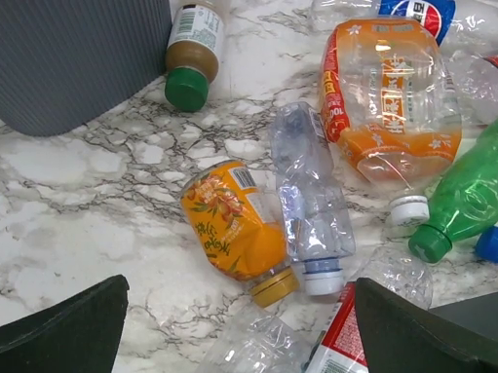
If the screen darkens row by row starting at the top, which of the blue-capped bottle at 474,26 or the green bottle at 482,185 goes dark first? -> the blue-capped bottle
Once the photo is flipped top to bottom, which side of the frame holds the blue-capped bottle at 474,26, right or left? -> right
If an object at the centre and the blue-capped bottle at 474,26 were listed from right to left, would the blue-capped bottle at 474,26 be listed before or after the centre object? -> before
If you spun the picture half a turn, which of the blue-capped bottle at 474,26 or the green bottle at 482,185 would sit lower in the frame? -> the blue-capped bottle
